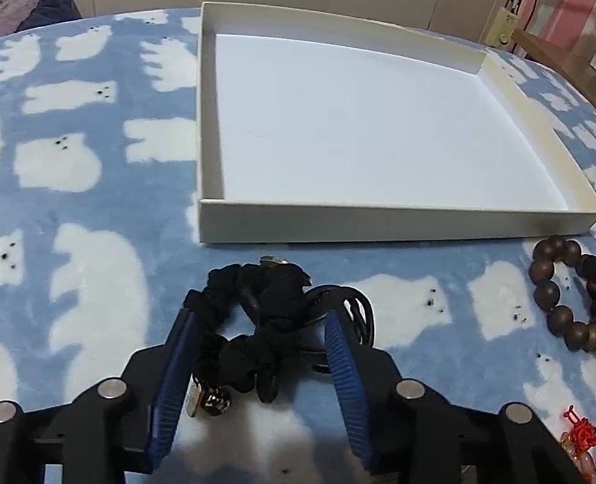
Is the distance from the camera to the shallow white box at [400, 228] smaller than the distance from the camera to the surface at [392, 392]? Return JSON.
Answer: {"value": false}
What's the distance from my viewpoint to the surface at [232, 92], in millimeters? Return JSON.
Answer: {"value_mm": 260}
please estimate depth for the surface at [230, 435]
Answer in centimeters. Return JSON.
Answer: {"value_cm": 13.8}
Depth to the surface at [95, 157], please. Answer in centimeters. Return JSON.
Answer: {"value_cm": 19.8}
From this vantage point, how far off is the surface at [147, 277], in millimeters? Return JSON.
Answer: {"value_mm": 167}
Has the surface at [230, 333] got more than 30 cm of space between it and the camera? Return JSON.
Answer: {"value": false}
